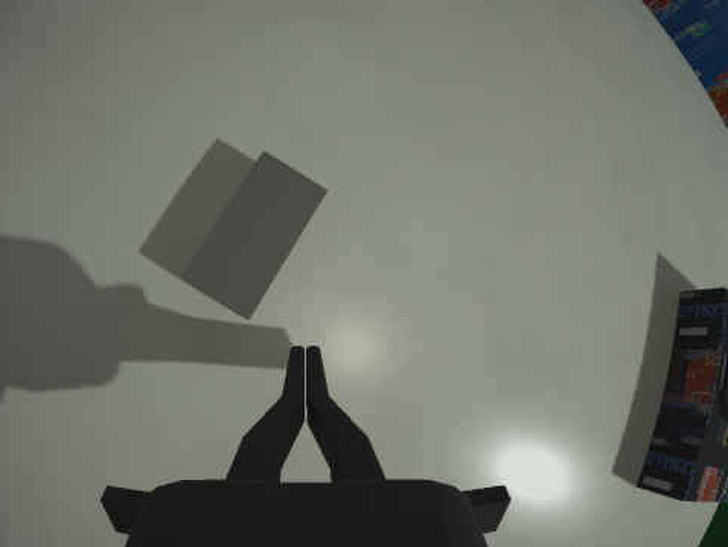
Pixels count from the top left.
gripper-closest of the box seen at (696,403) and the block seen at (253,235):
the block
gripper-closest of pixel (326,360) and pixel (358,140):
pixel (326,360)
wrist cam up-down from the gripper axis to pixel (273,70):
4 in up
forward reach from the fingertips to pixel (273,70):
2 in
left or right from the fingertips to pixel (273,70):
left
